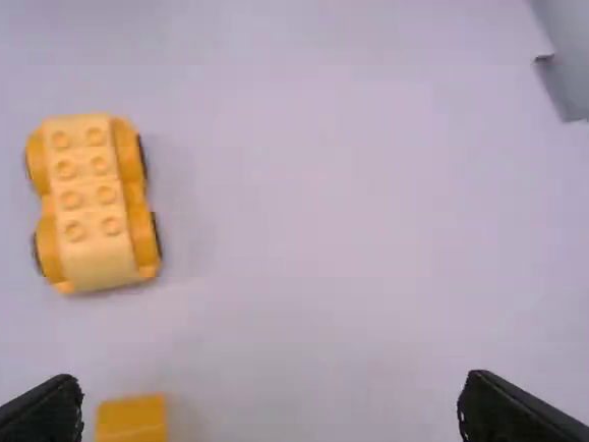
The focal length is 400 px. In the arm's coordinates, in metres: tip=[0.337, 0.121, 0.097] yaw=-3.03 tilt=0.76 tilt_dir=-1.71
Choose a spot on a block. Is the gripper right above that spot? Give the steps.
Block: at (130, 430)
Going straight down, the gripper lands at: (219, 377)
Offset right in the image ≈ -0.043 m
Offset up in the image ≈ -0.022 m
Image right, in the arm's axes = (cos(yaw), sin(yaw)) = (cos(-3.03), sin(-3.03)) = (-0.994, -0.111)
Image up, in the arm's axes = (-sin(yaw), cos(yaw)) = (0.111, -0.994)
Move = offset right × image right + offset up × image up = -0.043 × (-0.994, -0.111) + (-0.022) × (0.111, -0.994) = (0.040, 0.027) m
Target = tip + move = (0.337, 0.121) + (0.040, 0.027) = (0.377, 0.148) m
Distance to move = √(0.040² + 0.027²) = 0.048 m
Lined up (within 0.02 m)? 0.048 ≥ 0.02, so no
